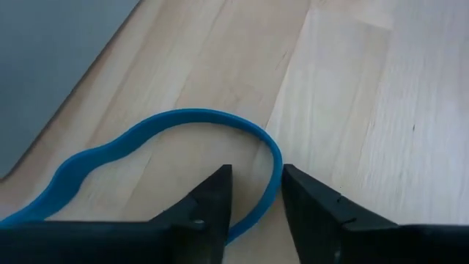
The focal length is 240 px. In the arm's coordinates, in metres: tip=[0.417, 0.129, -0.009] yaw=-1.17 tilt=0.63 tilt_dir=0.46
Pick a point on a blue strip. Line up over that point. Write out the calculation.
Blue strip: pixel (77, 167)
Where the gripper would land: (258, 176)
Gap right in the image ~ -0.080 m
Gap up in the image ~ 0.003 m
Image right, in the arm's axes = (cos(yaw), sin(yaw)) = (cos(-1.17), sin(-1.17)) = (0.390, -0.921)
Image up, in the arm's axes = (-sin(yaw), cos(yaw)) = (0.921, 0.390)
Move = gap right * image right + gap up * image up = -0.080 * (0.390, -0.921) + 0.003 * (0.921, 0.390) = (-0.028, 0.075) m
Target = tip + move = (0.417, 0.129) + (-0.028, 0.075) = (0.389, 0.204) m
Distance to move = sqrt((-0.028)**2 + 0.075**2) = 0.080 m
Lined up before the move (within 0.02 m)? 0.080 >= 0.02, so no
